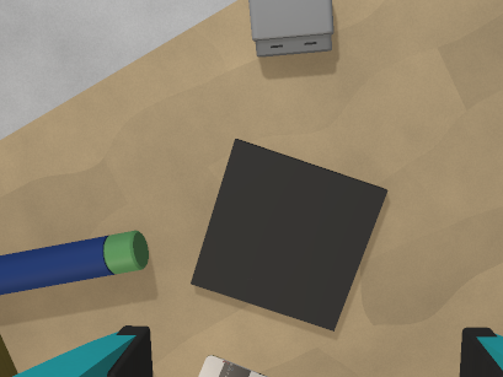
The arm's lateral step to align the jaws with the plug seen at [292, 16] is 0.6 cm left.
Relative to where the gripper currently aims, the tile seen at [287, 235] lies 0.8 cm left and 1.1 cm up.
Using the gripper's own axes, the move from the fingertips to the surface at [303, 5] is 0.1 cm left, 11.0 cm up and 8.4 cm forward.
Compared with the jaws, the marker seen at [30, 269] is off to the left.
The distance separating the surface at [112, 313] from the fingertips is 14.1 cm.
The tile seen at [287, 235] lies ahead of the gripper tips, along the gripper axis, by 9.1 cm.
